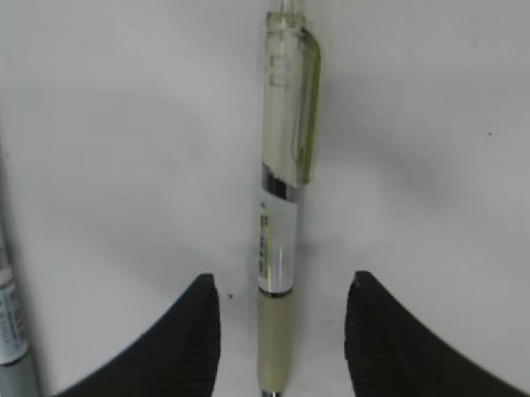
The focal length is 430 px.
range to the olive pen at x=282, y=229 from gripper tips: 2 cm.
